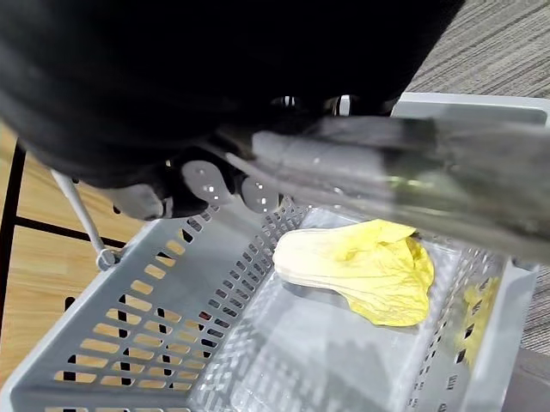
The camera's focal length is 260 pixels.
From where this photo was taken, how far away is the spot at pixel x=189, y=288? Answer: 26.5cm
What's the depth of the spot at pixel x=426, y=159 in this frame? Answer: 4.4cm
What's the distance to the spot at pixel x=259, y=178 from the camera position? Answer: 7.0cm
